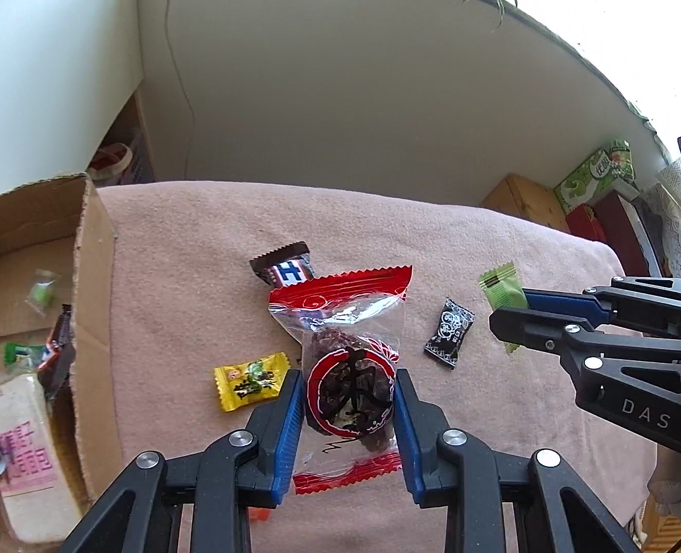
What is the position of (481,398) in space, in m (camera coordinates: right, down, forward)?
(0.109, 0.093, 0.213)

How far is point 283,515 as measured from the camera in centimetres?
14.8

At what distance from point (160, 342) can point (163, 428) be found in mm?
55

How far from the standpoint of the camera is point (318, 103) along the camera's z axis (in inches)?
22.71

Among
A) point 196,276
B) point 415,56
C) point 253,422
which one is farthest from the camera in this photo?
point 415,56

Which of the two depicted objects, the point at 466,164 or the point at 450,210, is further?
the point at 466,164

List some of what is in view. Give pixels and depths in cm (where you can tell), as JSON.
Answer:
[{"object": "red-and-clear snack packet", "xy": [349, 367]}, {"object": "small black candy", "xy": [449, 334], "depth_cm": 21.9}, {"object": "open cardboard box", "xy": [92, 316], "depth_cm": 13.7}, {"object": "wooden crate", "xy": [529, 203], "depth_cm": 74.7}, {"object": "yellow candy", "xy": [251, 380], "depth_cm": 17.3}]

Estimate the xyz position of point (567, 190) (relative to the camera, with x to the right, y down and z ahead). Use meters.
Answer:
(0.709, -0.285, 0.780)

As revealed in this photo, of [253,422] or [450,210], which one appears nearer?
[253,422]

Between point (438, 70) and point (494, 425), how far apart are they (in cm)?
61.3

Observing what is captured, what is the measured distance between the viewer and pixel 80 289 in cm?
12.4

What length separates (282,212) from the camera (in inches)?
9.37

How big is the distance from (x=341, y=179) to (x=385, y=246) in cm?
59.2

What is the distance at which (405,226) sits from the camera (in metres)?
0.26

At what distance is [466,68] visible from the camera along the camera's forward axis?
1.632 ft

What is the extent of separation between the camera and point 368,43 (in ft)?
1.50

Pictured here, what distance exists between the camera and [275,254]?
0.673 feet

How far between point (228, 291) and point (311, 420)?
0.12 m
